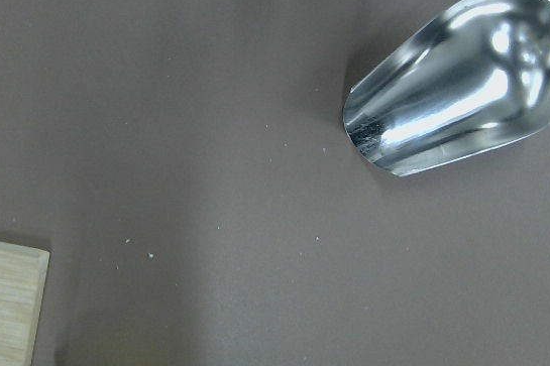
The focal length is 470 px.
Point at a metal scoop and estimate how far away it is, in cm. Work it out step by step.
Pixel: (480, 79)
Edges: (434, 17), (487, 149)
Apparent span = √((487 - 434)² + (149 - 17)²) = 142 px
Actual span ≈ 9.3 cm
Depth = focal length · actual span / apparent span = 470 · 9.3 / 142 = 30.8 cm
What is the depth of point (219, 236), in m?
0.327
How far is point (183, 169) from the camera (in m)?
0.326
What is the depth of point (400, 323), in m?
0.328
